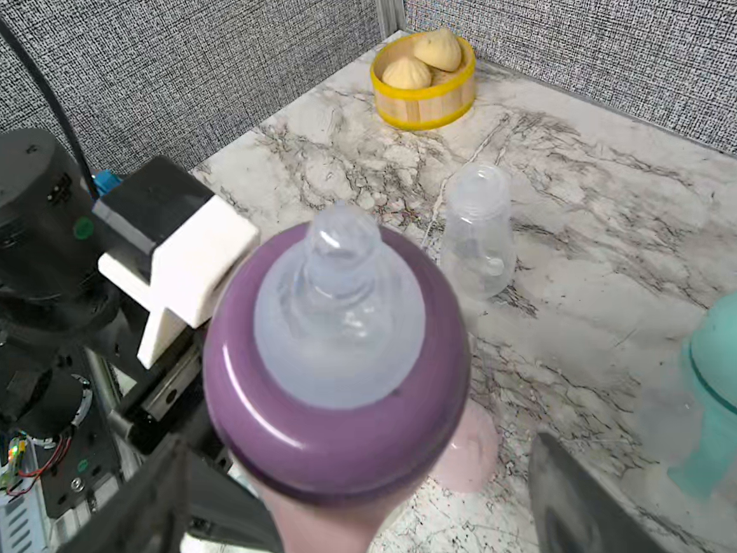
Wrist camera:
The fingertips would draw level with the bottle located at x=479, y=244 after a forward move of 28.5 centimetres.
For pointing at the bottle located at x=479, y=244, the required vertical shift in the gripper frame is down.
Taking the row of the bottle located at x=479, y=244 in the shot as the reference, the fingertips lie below it.
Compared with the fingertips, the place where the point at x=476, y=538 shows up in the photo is lower.
